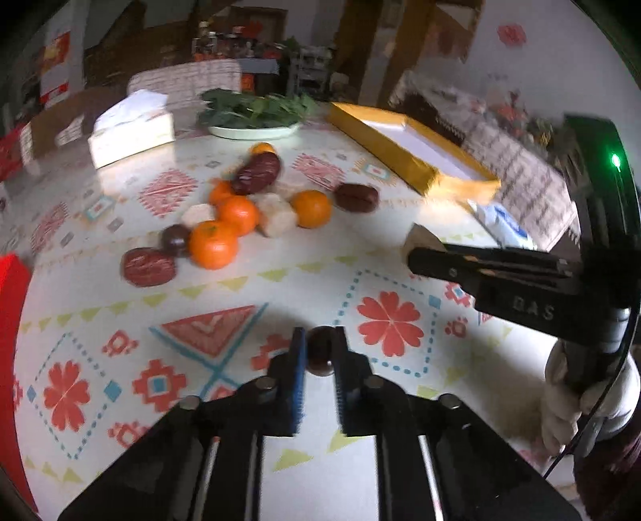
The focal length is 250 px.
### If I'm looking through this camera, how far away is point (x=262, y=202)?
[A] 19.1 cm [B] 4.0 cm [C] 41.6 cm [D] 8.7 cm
A

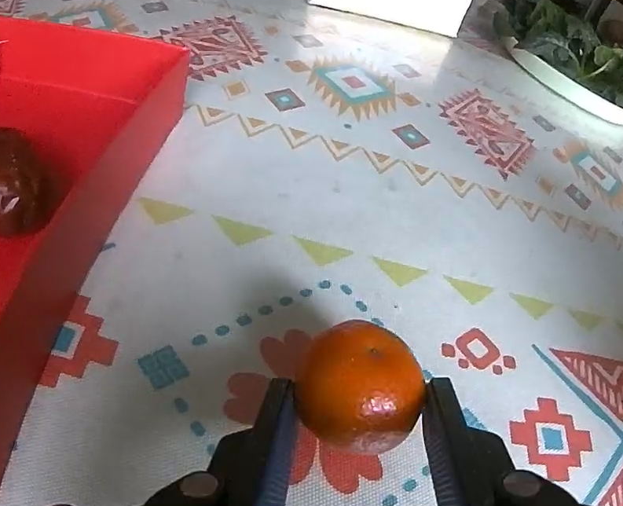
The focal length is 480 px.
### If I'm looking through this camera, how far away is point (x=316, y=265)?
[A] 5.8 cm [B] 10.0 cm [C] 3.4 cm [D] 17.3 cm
D

